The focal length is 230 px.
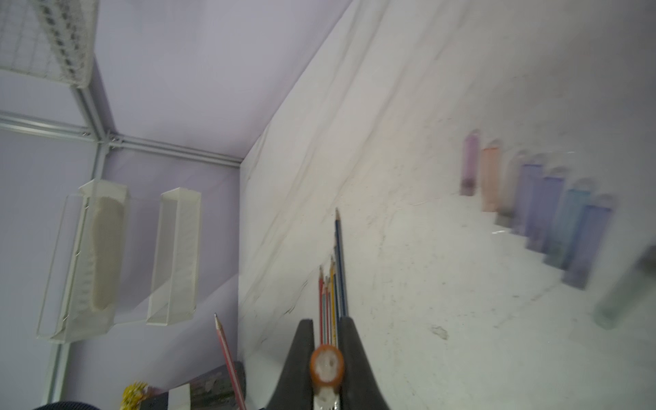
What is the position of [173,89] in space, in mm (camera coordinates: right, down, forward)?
(-361, -248, 550)

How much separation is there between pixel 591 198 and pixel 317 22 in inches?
17.73

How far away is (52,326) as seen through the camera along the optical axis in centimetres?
53.4

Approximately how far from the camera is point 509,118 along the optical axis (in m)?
0.18

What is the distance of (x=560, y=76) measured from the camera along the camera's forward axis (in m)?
0.15

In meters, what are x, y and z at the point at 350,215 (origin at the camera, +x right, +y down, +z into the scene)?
(0.037, 0.019, 0.319)

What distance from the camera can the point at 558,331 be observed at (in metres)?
0.15

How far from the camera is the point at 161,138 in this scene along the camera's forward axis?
2.409 ft

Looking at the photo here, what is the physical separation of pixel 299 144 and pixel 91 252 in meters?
0.52

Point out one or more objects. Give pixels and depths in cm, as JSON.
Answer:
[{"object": "small orange translucent cap", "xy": [327, 366], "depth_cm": 6.7}]

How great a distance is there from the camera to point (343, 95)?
35.8cm

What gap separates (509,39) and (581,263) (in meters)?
0.16

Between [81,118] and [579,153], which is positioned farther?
[81,118]

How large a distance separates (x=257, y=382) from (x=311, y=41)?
2.349 ft

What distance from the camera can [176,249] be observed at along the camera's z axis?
593 millimetres

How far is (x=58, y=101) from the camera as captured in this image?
0.56m

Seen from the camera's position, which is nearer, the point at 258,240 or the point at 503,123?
the point at 503,123

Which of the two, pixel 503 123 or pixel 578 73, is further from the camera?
pixel 503 123
